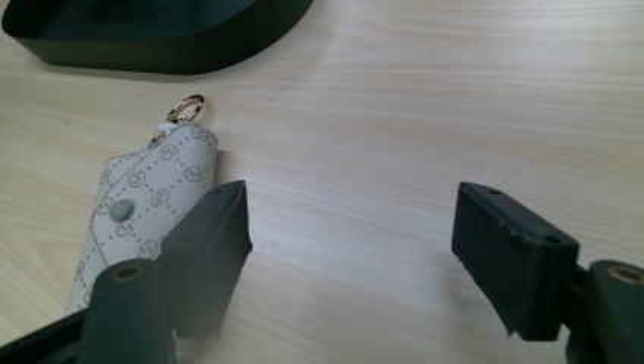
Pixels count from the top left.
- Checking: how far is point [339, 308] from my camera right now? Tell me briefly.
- Approximately 5.1 inches.
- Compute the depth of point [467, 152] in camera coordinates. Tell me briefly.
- Its depth is about 5.8 inches.
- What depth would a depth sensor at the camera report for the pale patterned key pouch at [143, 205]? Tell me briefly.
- Somewhere near 5.8 inches.
